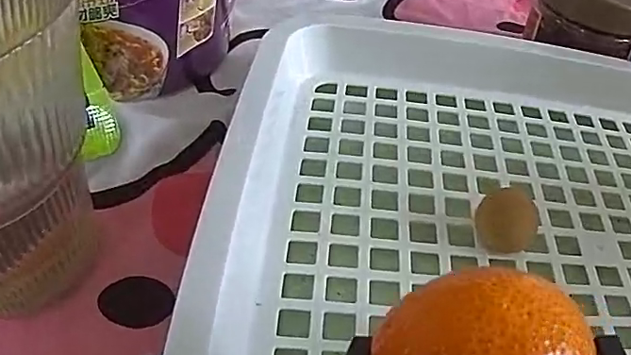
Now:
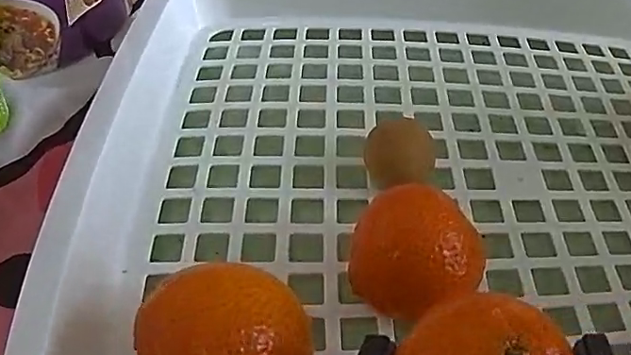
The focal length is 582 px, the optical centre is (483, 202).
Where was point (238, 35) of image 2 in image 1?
[342, 89]
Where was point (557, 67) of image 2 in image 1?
[626, 147]
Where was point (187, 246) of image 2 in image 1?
[317, 287]
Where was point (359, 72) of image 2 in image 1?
[458, 138]
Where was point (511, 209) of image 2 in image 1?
[595, 273]
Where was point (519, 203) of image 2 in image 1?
[600, 269]
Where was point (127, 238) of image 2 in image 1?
[260, 274]
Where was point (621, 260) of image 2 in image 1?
out of view
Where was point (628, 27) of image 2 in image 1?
out of view
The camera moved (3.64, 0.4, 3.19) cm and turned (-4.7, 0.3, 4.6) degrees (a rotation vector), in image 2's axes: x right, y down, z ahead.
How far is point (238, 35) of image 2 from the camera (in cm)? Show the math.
In image 1: (342, 89)
Lens distortion: too large to triangulate
Estimated depth ≈ 24.7 cm
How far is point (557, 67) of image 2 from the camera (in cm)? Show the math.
In image 1: (626, 147)
Lens distortion: small
With the camera's turn undone = (626, 147) rotated by (4.7, -0.3, -4.6) degrees = (618, 87)
Shift in x = 618 − 557 = 61 px
Pixels from centre = 618 − 483 = 135 px
Depth = (focal length × move right − pixels from centre × move ahead) / shift = (582 × 3.64 − 135 × 3.19) / 61 = (2118.48 − 430.65) / 61 = 1687.83 / 61 = 27.7 cm
